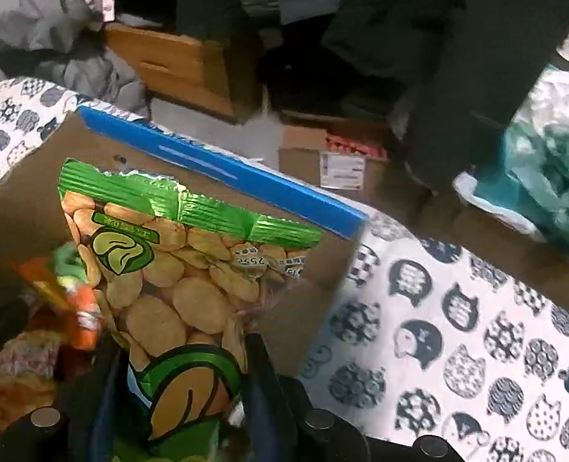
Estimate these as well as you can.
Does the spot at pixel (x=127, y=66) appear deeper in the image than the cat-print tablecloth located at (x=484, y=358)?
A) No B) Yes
B) Yes
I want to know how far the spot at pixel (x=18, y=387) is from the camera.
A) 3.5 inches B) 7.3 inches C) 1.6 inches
B) 7.3 inches
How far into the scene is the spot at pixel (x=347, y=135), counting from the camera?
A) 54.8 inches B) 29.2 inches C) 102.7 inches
B) 29.2 inches
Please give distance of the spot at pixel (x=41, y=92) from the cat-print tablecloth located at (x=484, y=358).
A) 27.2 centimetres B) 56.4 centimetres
B) 56.4 centimetres
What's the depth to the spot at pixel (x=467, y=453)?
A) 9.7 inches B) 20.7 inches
A) 9.7 inches
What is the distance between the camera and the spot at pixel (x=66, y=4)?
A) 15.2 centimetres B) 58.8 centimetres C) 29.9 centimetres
B) 58.8 centimetres
